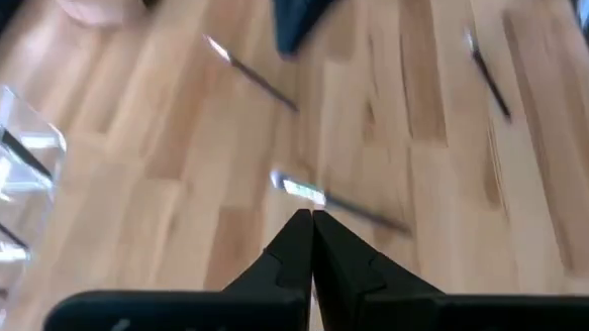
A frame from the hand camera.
distance camera to the brush at pixel <334, 200> - 309 mm.
depth of the point at <187, 132> - 342 mm.
far object the point at <150, 38> vs the point at <188, 146> - The point at <150, 38>.
the point at <409, 215> depth estimate - 306 mm.
the point at <149, 175> distance from lens - 319 mm.
the point at <150, 38>–the brush at pixel <334, 200> distance - 305 mm.
the point at <523, 255> depth - 290 mm.
